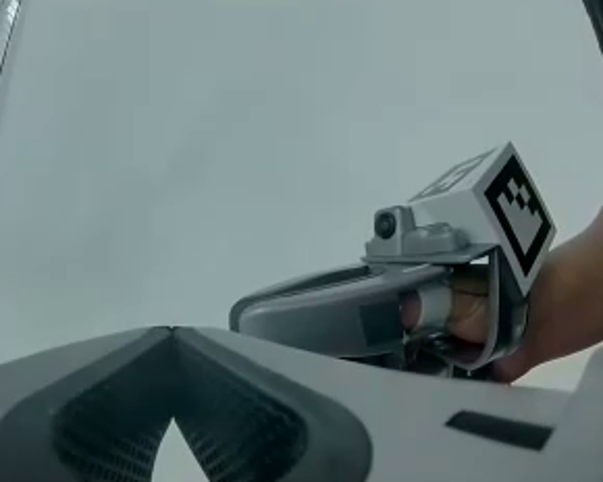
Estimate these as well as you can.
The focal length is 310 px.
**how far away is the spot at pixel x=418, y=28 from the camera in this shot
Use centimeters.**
Somewhere near 75.5 cm.

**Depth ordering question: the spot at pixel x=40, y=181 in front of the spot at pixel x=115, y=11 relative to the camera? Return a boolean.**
True

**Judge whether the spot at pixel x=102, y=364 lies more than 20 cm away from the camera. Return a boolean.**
False

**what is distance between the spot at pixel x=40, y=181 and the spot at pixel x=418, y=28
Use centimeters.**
That's roughly 107.0 cm.

